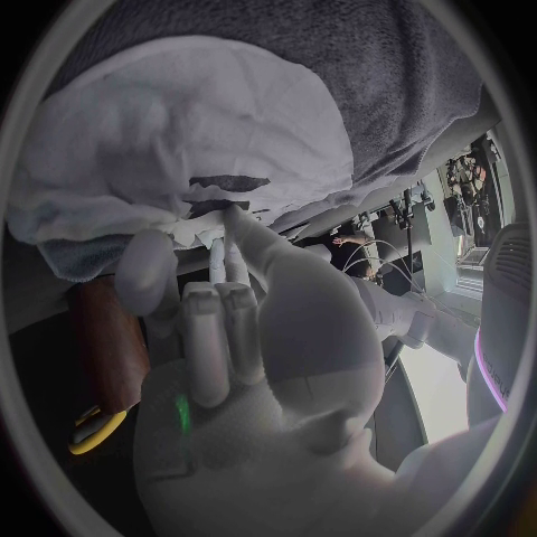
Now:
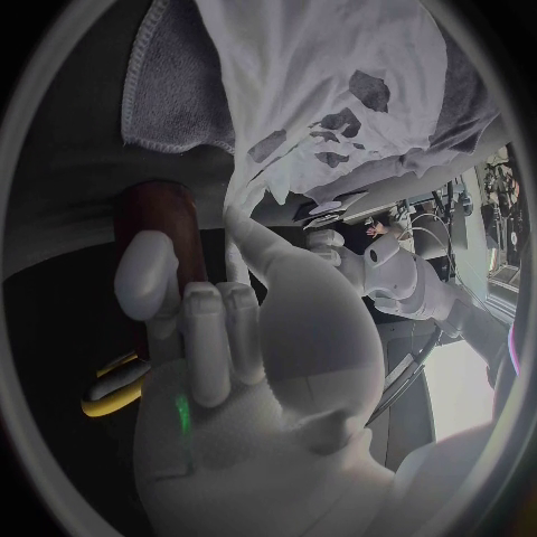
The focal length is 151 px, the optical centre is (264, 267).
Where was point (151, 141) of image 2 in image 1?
[75, 276]
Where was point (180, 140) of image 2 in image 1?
[93, 272]
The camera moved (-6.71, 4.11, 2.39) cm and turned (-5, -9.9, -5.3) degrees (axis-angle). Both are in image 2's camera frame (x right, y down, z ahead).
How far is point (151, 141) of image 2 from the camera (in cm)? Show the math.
Same point in image 1: (75, 276)
Lens distortion: too large to triangulate
Depth by eye: about 5.6 cm
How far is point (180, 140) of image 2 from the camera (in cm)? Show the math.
Same point in image 1: (93, 272)
Lens distortion: too large to triangulate
Depth by eye: about 6.4 cm
